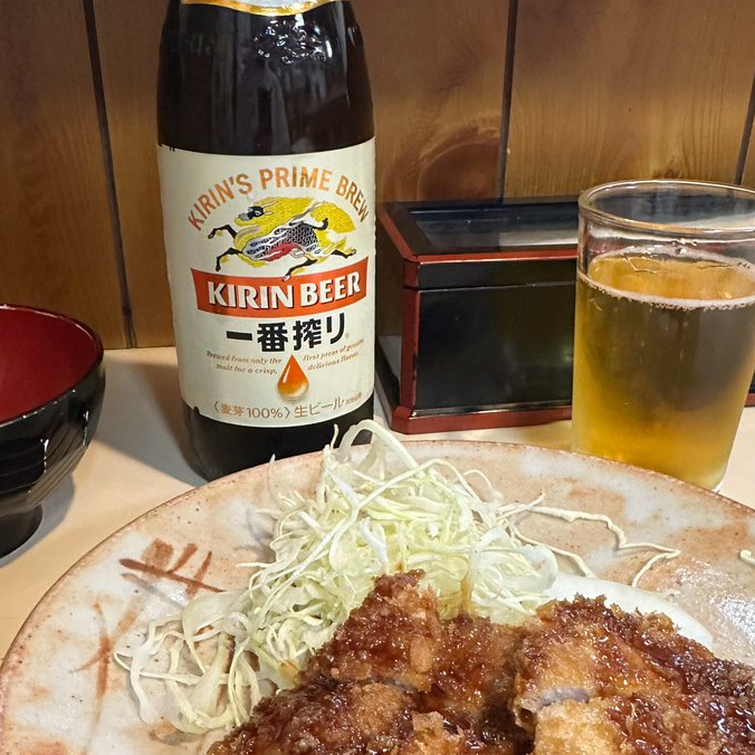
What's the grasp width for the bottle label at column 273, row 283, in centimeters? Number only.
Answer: 8.5
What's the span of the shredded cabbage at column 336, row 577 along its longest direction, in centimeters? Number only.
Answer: 13.3
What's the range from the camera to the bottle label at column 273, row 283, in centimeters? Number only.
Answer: 39.9
